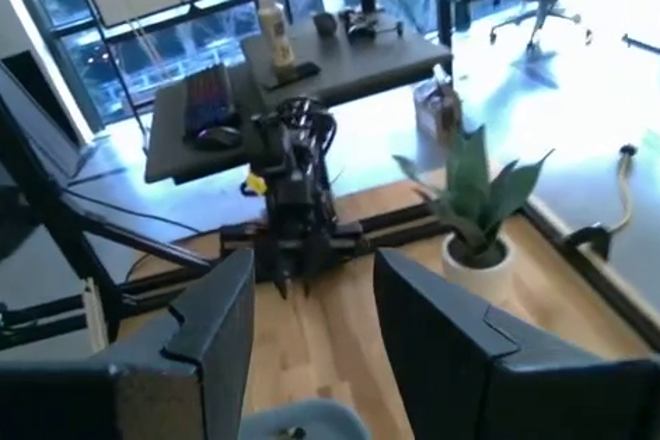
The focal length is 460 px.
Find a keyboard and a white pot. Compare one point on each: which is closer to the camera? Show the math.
Keyboard: at (210, 111), depth ≈ 123.2 cm
White pot: at (485, 280), depth ≈ 61.9 cm
Comparison: 61.9 < 123.2
Closer to the camera: white pot
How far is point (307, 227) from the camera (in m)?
0.593
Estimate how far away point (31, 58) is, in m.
3.195
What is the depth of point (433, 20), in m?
2.945
